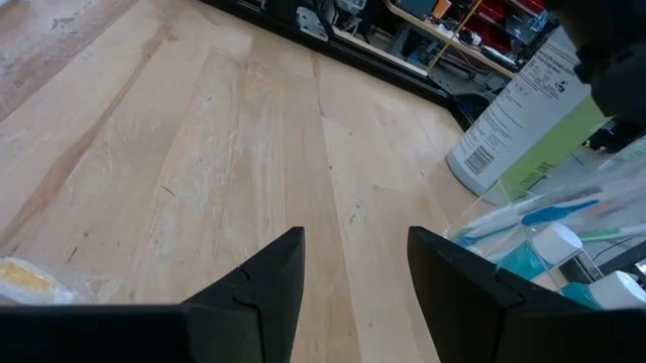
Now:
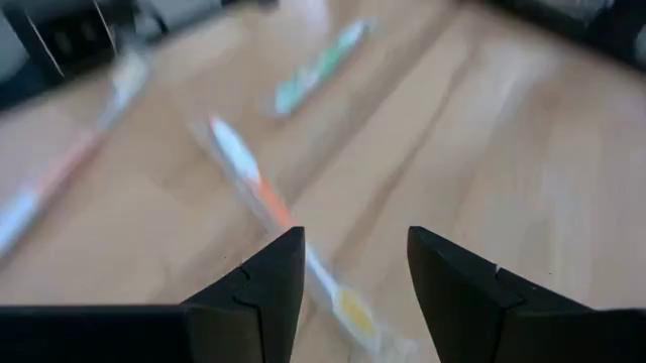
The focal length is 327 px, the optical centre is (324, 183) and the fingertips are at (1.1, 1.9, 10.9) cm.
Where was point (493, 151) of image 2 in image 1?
[195, 108]
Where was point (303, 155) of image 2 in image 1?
out of view
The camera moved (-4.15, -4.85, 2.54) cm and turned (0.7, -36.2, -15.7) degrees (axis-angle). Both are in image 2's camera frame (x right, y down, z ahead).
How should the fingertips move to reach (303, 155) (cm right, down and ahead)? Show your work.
Same point in image 1: out of view, so can't triangulate
Depth ≈ 23.9 cm
Right of the camera = (x - centre x) · depth / focal length = (303 - 324) · 23.9 / 327 = -1.5 cm
Down from the camera = (y - centre y) · depth / focal length = (155 - 183) · 23.9 / 327 = -2.0 cm
Offset = (right, down, depth) - fingertips = (-1.5, -2.0, 23.9) - (1.1, 1.9, 10.9) = (-2.6, -3.9, 13.0) cm
Between the fingers? no
